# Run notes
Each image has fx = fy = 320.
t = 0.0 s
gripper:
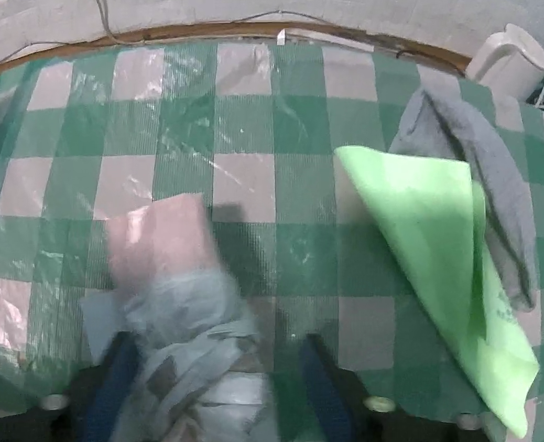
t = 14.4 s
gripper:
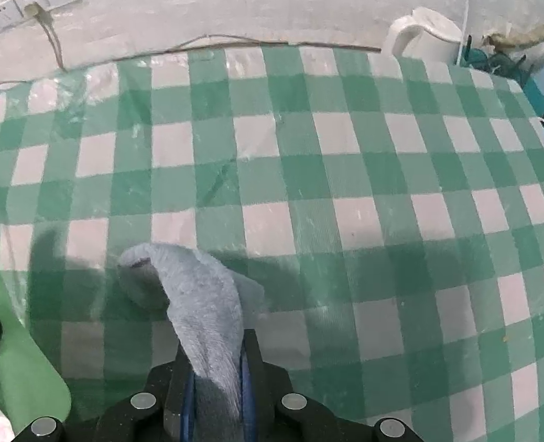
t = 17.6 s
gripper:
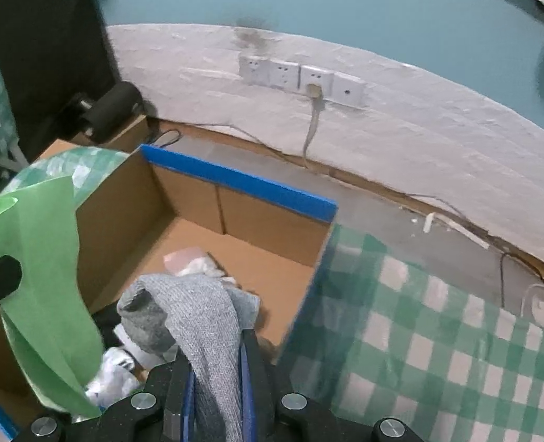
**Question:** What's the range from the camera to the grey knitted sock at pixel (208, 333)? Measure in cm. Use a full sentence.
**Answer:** The camera is 10.0 cm from the grey knitted sock at pixel (208, 333).

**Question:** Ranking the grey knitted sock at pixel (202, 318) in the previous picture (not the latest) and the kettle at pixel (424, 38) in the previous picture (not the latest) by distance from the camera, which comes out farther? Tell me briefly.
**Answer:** The kettle is the more distant one.

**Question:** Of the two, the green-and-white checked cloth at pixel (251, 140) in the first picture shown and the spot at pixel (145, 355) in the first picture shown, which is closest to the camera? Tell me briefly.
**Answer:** The spot at pixel (145, 355) in the first picture shown.

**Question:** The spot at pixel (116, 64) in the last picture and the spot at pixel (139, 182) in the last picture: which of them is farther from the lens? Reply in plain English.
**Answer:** Looks like the spot at pixel (116, 64) in the last picture.

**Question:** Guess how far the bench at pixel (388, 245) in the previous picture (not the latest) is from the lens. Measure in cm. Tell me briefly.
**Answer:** About 20.5 cm.

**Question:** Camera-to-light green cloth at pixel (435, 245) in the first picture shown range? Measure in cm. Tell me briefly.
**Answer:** Roughly 14.1 cm.

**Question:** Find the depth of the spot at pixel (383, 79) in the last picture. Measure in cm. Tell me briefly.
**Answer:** 69.5 cm.

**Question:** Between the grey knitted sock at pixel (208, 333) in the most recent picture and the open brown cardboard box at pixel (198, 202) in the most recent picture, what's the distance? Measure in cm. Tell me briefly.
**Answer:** About 27.7 cm.

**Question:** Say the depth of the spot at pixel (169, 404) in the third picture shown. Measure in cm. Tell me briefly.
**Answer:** About 7.0 cm.

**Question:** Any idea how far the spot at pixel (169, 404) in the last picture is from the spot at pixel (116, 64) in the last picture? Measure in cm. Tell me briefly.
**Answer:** Around 120.6 cm, point to point.

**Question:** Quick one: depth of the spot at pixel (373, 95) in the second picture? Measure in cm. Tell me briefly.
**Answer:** Roughly 24.4 cm from the viewpoint.

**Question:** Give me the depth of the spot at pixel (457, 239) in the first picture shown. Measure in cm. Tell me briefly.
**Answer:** Its depth is about 13.6 cm.

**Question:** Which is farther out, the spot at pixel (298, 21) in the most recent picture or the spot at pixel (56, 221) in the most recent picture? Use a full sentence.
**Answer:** My answer is the spot at pixel (298, 21) in the most recent picture.

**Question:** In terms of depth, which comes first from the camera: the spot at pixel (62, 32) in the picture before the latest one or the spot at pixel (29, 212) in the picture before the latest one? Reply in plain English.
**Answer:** Closer: the spot at pixel (29, 212) in the picture before the latest one

